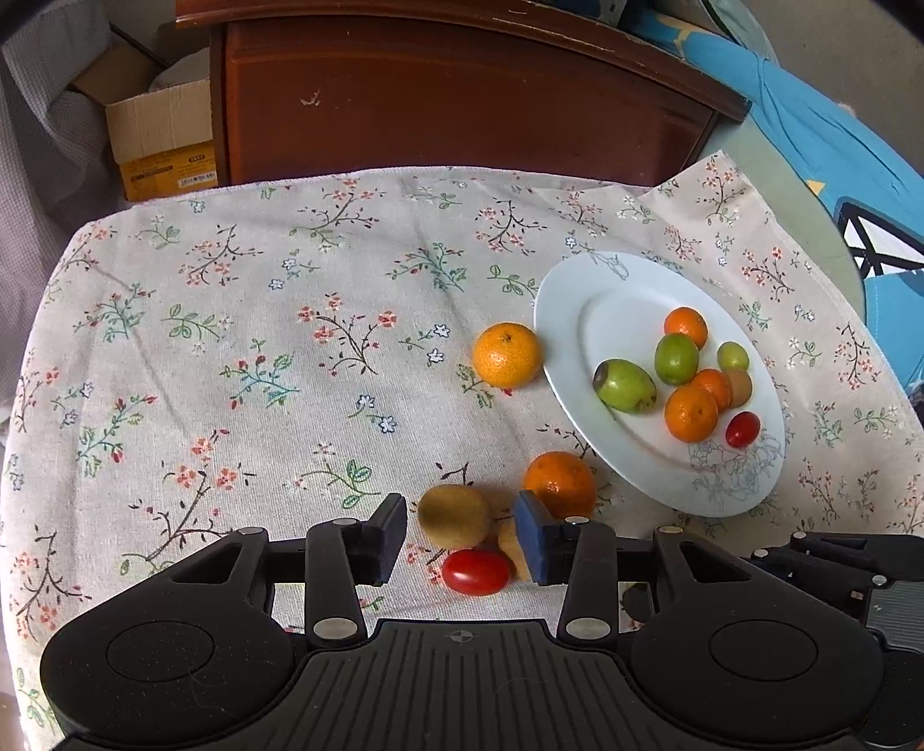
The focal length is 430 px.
Taking the camera as the origin, where is the kiwi? Express it as x, y, z in mm along x right, y down, z forward. -> (-3, 46, 163)
